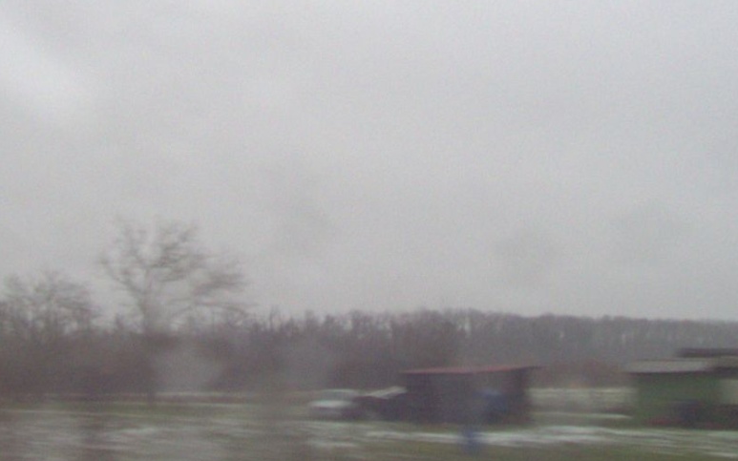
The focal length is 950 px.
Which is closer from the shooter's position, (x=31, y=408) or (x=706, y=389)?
(x=31, y=408)

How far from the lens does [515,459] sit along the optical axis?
1018 inches

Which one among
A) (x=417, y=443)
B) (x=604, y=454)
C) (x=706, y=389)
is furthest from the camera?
(x=706, y=389)

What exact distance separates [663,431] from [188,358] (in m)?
26.2

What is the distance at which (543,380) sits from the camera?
368 inches

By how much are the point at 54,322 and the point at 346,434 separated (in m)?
38.5

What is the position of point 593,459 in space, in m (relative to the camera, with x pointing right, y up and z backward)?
(5.97, -6.02, -26.11)

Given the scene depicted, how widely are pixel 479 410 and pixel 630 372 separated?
6.07m

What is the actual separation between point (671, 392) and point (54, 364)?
44.6m

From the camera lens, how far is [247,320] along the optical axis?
5667 centimetres

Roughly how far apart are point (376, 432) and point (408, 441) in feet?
12.2

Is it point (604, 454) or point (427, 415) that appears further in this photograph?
point (427, 415)

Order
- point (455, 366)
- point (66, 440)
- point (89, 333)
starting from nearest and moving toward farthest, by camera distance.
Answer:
point (66, 440), point (455, 366), point (89, 333)

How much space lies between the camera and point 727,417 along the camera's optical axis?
1439 inches

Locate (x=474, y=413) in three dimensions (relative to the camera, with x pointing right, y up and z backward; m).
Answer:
(3.99, -6.90, -37.21)

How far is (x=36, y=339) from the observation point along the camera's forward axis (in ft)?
210

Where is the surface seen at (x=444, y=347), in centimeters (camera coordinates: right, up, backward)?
(336, -524, -4398)

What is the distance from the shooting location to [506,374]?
3961cm

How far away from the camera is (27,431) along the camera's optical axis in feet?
45.9

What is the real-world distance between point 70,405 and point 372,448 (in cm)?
1741

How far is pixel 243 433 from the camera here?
3536 cm

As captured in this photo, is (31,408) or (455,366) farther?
(455,366)

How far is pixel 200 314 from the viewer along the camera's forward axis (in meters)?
52.8
